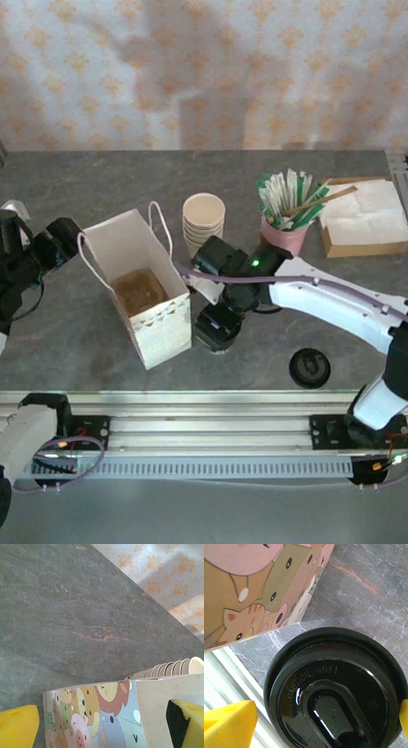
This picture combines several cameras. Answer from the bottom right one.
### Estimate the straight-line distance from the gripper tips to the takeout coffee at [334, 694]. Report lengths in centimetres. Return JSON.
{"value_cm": 1.1}

